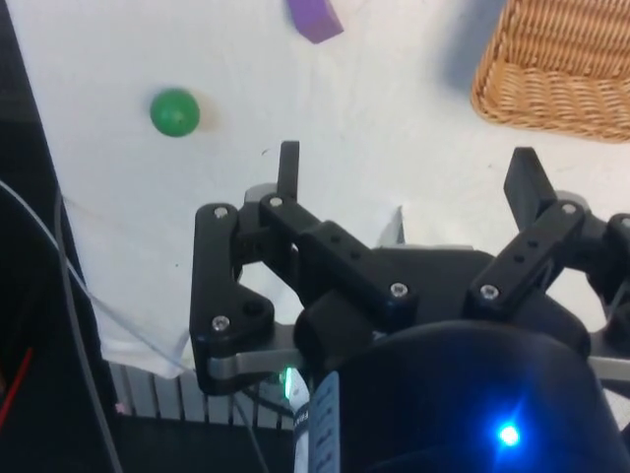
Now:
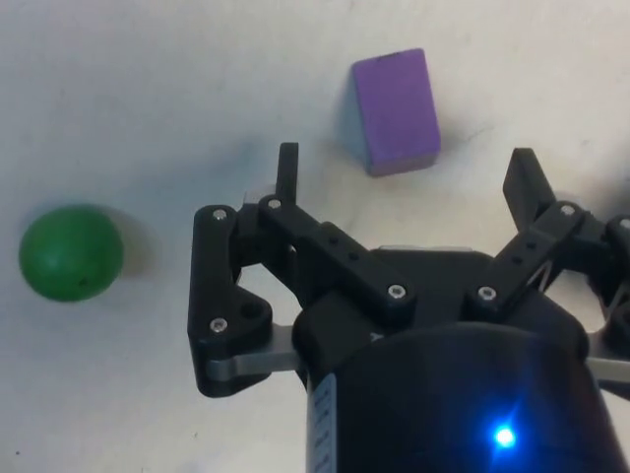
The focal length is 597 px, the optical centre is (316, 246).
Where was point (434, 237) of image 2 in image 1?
[364, 78]
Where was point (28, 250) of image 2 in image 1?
[153, 111]
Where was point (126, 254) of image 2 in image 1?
[204, 118]
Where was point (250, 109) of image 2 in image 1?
[242, 19]
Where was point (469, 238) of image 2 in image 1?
[385, 75]
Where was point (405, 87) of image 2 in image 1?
out of view
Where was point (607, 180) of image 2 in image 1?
[450, 21]
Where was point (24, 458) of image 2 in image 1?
[180, 271]
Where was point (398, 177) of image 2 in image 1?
[330, 43]
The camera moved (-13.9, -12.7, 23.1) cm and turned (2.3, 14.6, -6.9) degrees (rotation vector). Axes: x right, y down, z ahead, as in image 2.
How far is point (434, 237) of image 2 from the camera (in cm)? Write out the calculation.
Same point in image 1: (364, 78)
Lens distortion: small
Without the rotation = (364, 78) rotated by (-2.3, -14.6, 6.9) degrees = (230, 100)
Shift in x = 230 - 434 = -204 px
Pixels from centre = 230 - 316 = -86 px
Depth = (focal length * move right - pixels from centre * move ahead) / shift = (597 * (-13.9) - (-86) * 23.1) / (-204) = (-8298.3 - (-1986.6)) / (-204) = -6311.7 / (-204) = 30.9 cm
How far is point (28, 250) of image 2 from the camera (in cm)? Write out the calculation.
Same point in image 1: (153, 111)
Lens distortion: small
Without the rotation = (153, 111) rotated by (-2.3, -14.6, 6.9) degrees = (-5, 93)
Shift in y = 93 - 250 = -157 px
Pixels from centre = 93 - 246 = -153 px
Depth = (focal length * move down - pixels from centre * move ahead) / shift = (597 * (-12.7) - (-153) * 23.1) / (-157) = (-7581.9 - (-3534.3)) / (-157) = -4047.6 / (-157) = 25.8 cm
